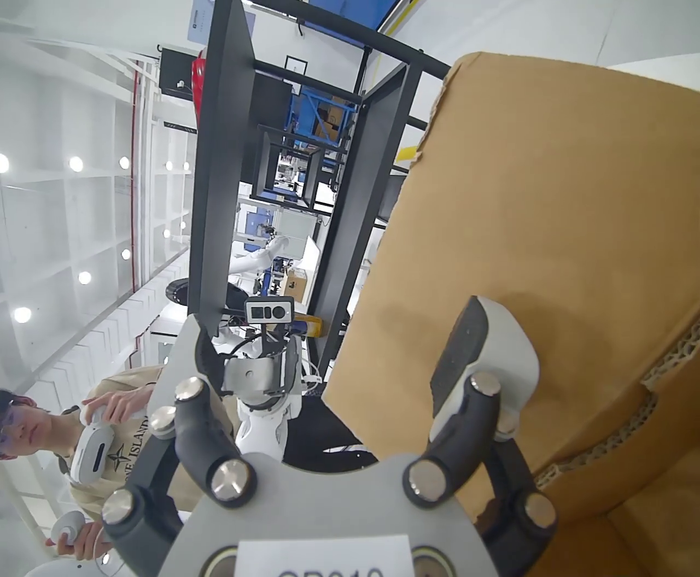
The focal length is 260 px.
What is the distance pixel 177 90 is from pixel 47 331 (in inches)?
145.89

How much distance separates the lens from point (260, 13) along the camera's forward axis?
2500 mm

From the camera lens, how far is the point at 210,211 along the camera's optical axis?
0.558 m

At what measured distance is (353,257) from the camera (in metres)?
0.609

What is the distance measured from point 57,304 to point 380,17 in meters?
5.550

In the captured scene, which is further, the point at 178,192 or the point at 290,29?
the point at 178,192

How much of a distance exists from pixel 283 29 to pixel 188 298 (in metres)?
3.494

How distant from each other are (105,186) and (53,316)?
7.023 ft

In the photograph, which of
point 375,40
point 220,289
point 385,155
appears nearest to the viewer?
point 375,40

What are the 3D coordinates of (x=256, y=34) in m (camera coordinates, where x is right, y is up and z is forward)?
(-0.896, 2.771, 2.582)

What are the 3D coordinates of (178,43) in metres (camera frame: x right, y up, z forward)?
(-1.756, 2.717, 2.588)

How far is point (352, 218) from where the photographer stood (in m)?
0.672

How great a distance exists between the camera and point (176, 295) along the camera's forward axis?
61.44 inches

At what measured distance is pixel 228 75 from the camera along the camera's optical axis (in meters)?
0.467

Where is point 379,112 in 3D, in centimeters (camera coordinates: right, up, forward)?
(8.8, 42.2, 59.0)

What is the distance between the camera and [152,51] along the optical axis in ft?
8.529

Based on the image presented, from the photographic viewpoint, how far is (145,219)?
15.284ft

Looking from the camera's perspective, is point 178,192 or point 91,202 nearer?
point 91,202

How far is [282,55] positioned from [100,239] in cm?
408.5

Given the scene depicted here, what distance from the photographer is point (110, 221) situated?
4402 millimetres

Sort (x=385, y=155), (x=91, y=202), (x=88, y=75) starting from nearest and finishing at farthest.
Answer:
(x=385, y=155), (x=88, y=75), (x=91, y=202)

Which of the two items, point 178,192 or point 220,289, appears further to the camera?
point 178,192

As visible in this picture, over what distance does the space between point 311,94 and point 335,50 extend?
0.838 m
